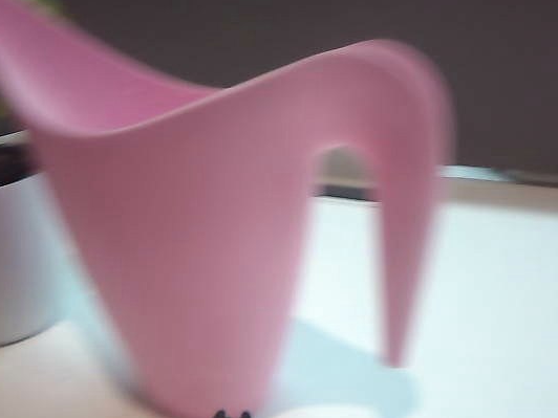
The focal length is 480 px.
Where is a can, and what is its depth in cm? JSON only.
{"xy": [200, 270], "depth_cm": 21.9}
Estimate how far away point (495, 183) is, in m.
0.674
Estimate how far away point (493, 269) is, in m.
0.455
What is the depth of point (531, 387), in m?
0.312
